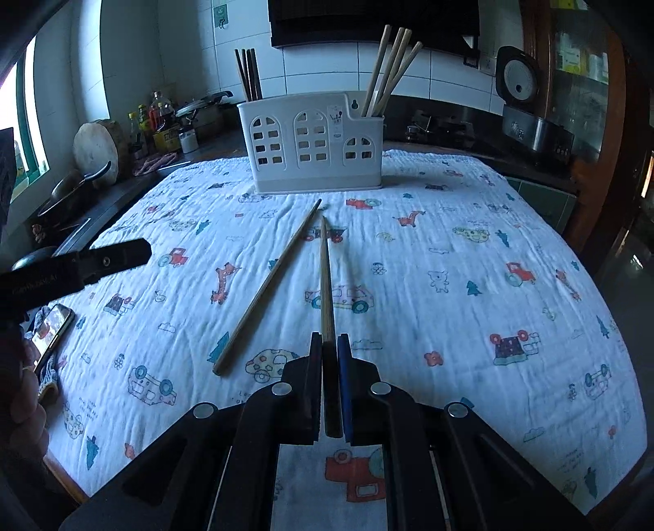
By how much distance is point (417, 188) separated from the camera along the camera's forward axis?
345mm

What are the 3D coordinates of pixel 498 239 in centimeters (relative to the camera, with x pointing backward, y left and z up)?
(-24.5, -20.5, 4.6)

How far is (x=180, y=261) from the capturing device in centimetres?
24.8

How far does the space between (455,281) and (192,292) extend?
0.240 m

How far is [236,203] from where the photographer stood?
0.340 metres

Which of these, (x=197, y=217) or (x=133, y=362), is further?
(x=197, y=217)

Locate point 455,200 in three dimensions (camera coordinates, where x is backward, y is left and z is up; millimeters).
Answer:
(-316, -187, 111)

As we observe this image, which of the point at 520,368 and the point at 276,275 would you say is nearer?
the point at 520,368

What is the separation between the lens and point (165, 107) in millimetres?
666

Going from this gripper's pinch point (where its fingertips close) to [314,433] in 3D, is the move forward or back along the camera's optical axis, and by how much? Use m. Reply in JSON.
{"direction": "back", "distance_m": 0.068}

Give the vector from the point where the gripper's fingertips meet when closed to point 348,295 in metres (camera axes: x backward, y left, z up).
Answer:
(-0.069, -0.017, 0.023)

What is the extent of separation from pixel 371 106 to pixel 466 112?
1009 millimetres

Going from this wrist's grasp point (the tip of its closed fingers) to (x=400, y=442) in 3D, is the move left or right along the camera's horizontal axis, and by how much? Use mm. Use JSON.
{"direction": "right", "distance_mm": 17}

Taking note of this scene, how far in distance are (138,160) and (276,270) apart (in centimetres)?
90.4

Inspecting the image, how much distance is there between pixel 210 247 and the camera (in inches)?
10.25

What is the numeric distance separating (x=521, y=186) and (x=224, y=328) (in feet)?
2.832

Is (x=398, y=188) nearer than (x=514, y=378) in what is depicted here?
No

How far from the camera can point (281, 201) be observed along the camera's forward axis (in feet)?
1.083

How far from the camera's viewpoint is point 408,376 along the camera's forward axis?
0.481 feet

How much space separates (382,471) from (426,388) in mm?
59

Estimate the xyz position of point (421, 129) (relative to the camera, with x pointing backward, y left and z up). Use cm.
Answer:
(-76.7, -35.4, 55.3)

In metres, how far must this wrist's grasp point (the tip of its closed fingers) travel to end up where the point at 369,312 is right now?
0.065

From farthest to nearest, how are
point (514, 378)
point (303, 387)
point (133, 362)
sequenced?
point (133, 362) > point (514, 378) > point (303, 387)

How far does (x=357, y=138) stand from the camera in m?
0.292

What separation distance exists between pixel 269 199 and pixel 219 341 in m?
0.227

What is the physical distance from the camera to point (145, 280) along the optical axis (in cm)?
22.9

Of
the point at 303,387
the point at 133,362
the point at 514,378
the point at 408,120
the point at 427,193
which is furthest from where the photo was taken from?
the point at 408,120
